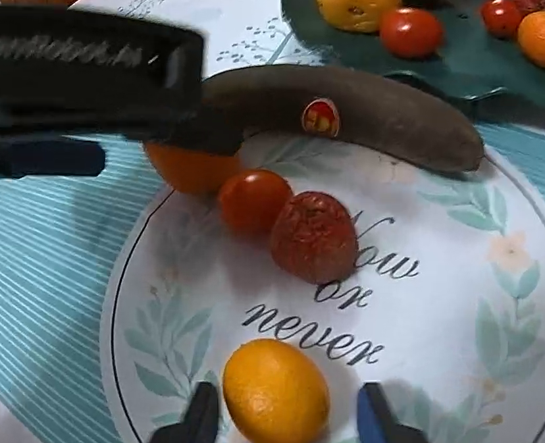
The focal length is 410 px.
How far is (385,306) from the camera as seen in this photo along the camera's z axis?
141 millimetres

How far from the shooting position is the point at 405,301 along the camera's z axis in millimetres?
140

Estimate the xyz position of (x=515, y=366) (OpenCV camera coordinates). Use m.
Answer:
(0.085, 0.048, 0.115)

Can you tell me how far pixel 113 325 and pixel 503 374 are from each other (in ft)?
0.521

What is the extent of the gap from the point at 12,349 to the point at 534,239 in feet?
0.831

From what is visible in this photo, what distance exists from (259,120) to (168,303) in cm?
9.6

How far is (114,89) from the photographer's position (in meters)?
0.075

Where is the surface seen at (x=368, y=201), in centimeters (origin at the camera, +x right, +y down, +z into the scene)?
(4.1, -0.9, 16.9)

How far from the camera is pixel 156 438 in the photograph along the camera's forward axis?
86mm

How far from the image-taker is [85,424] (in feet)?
0.456

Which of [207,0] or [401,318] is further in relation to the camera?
[207,0]

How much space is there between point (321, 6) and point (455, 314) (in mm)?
202

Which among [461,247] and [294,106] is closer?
[461,247]

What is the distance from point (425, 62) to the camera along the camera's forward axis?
212mm

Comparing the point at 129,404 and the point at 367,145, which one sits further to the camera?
the point at 367,145

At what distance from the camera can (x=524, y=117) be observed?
180 millimetres

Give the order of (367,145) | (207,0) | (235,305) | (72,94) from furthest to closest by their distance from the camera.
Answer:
(207,0) > (367,145) > (235,305) > (72,94)

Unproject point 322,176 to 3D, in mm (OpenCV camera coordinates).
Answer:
(23, -21, 183)

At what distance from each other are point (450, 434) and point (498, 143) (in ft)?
0.450

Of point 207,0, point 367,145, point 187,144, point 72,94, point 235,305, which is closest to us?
point 72,94

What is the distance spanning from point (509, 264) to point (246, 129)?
0.455 ft

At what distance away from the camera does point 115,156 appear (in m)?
0.231

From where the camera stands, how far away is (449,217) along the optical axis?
6.14 inches
